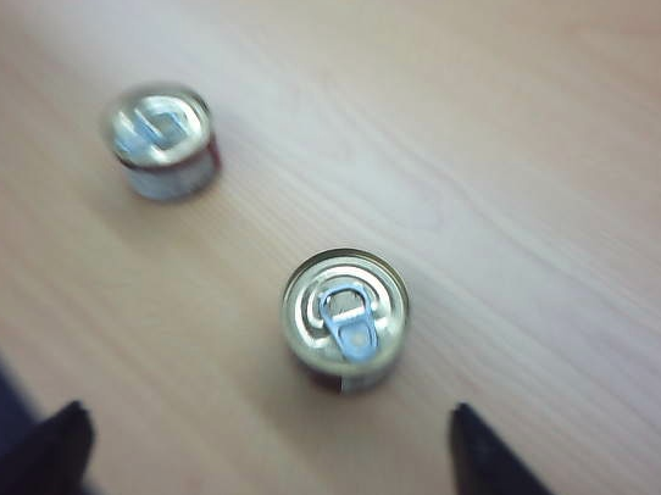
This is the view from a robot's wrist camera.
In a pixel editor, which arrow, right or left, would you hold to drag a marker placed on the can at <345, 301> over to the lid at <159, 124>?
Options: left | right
left

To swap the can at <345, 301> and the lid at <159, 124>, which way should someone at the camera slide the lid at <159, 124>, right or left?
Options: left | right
right

